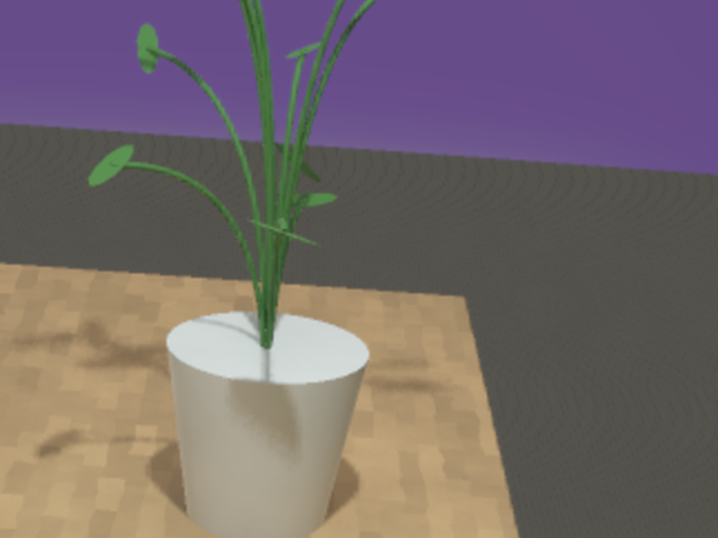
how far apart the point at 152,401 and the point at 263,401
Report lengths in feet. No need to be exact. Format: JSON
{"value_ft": 1}
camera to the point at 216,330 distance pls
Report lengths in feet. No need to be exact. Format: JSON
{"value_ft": 4}
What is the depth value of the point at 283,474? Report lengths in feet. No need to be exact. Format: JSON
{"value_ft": 4}
